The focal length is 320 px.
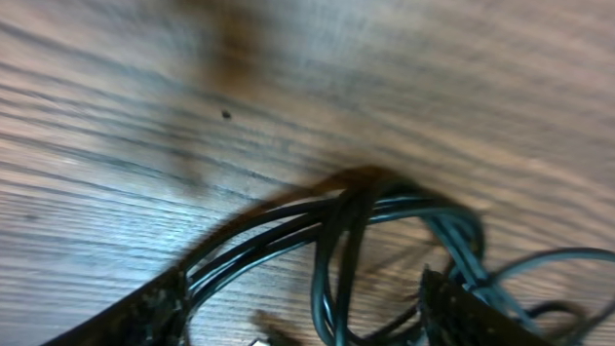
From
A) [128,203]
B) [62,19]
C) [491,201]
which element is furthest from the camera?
[491,201]

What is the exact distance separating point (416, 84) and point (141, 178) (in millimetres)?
102

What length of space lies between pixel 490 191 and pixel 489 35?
0.066 meters

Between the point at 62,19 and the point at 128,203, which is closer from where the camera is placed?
the point at 62,19

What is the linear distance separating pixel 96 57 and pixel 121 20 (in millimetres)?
13

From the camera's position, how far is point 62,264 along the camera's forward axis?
115mm

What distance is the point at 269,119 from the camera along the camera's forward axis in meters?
0.108

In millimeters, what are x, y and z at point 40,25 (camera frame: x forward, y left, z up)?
(86, 73, 40)

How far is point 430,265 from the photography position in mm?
152

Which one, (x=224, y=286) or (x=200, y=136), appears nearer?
(x=200, y=136)

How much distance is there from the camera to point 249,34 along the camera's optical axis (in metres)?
0.096

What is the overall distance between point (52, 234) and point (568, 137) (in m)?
0.208

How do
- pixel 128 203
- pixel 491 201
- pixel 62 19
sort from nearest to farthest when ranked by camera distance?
1. pixel 62 19
2. pixel 128 203
3. pixel 491 201

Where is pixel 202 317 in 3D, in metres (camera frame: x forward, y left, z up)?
(0.138, 0.046, -0.063)

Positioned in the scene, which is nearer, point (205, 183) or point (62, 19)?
point (62, 19)

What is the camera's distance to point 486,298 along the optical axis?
15.6 cm

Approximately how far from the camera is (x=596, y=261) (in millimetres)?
176

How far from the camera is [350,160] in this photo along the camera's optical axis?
0.395 ft

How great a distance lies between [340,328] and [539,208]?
0.114m

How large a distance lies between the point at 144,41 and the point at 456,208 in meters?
0.130

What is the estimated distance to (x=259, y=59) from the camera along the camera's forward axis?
0.328 ft

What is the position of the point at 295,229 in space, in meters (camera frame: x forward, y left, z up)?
(0.121, 0.004, -0.022)

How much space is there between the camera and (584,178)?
0.486ft
